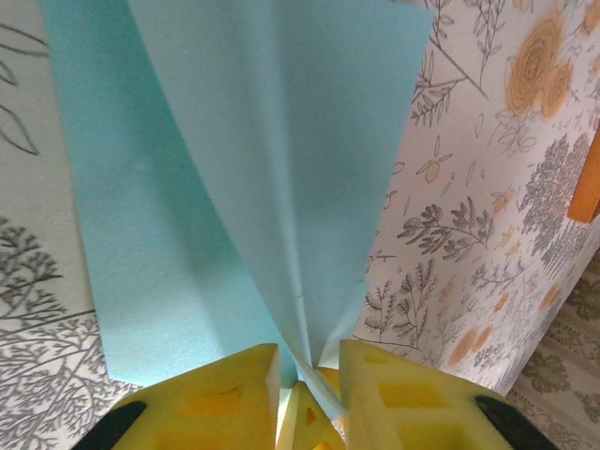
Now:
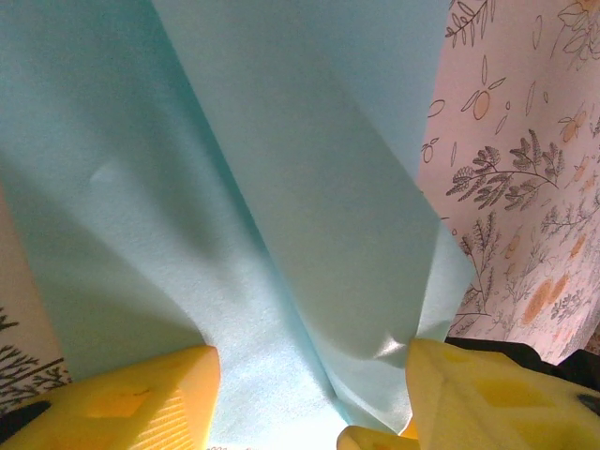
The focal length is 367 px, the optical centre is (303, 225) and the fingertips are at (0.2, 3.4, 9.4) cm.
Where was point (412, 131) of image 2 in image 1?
[378, 183]
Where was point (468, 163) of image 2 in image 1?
[417, 215]
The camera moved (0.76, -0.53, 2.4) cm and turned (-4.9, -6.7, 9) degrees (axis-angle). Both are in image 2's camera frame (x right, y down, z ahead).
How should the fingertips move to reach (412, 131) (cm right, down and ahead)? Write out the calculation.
Same point in image 1: (378, 183)
Lens distortion: small
Without the rotation = (378, 183) rotated by (4.9, 6.7, -9) degrees = (415, 134)
Disparity in x = 415 − 412 = 3 px, too small to triangulate
Depth ≈ 10.6 cm
Right of the camera = (x − centre x) × depth ÷ focal length = (412 − 303) × 10.6 ÷ 367 = 3.1 cm
Down from the camera = (y − centre y) × depth ÷ focal length = (131 − 225) × 10.6 ÷ 367 = -2.7 cm
Offset = (right, down, depth) − fingertips = (3.1, -2.7, 10.6) − (0.2, 3.4, 9.4) = (2.9, -6.1, 1.2) cm
Would closing now pinch that exact spot? no
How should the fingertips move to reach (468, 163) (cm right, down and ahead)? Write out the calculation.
Same point in image 1: (417, 215)
Lens distortion: small
Without the rotation = (417, 215) rotated by (4.9, 6.7, -9) degrees = (461, 160)
Disparity in x = 461 − 468 = -7 px, too small to triangulate
Depth ≈ 13.1 cm
Right of the camera = (x − centre x) × depth ÷ focal length = (468 − 303) × 13.1 ÷ 367 = 5.9 cm
Down from the camera = (y − centre y) × depth ÷ focal length = (163 − 225) × 13.1 ÷ 367 = -2.2 cm
Offset = (right, down, depth) − fingertips = (5.9, -2.2, 13.1) − (0.2, 3.4, 9.4) = (5.7, -5.6, 3.7) cm
Would closing now pinch that exact spot? no
